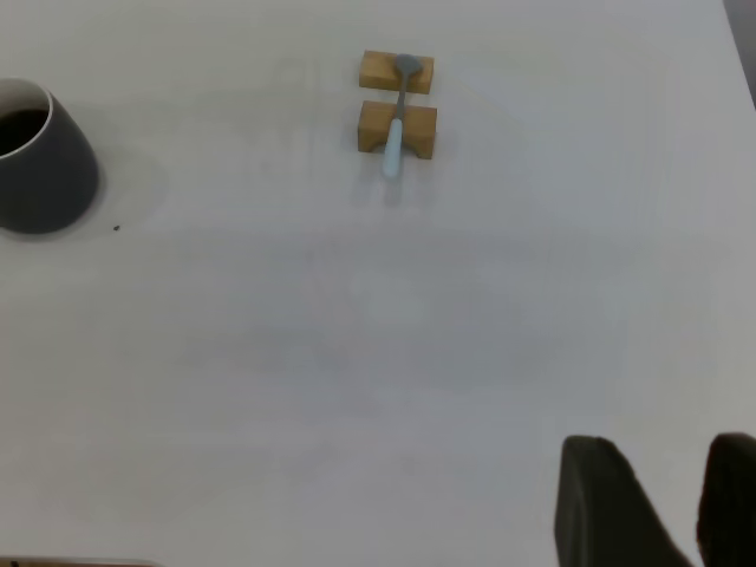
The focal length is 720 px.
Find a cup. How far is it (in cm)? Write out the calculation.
Location: (41, 173)
Endpoints: (50, 92), (50, 232)
Span in pixels = 232 - 92 = 140 px
Actual span ≈ 10.5 cm
Depth = focal length × actual span / span in pixels = 720 × 10.5 / 140 = 54.0 cm
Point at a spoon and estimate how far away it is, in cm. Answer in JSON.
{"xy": [397, 149], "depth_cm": 56.9}
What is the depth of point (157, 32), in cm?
65.5
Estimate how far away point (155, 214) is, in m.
0.560
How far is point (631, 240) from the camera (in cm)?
55.2
